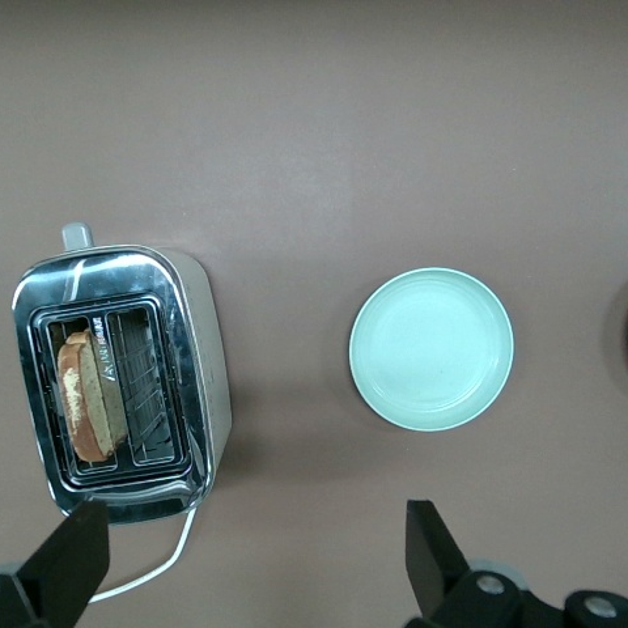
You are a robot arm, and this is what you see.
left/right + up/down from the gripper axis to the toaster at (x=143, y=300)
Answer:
11.6 cm left, then 5.5 cm up
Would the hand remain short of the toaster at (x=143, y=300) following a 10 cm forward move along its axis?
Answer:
yes
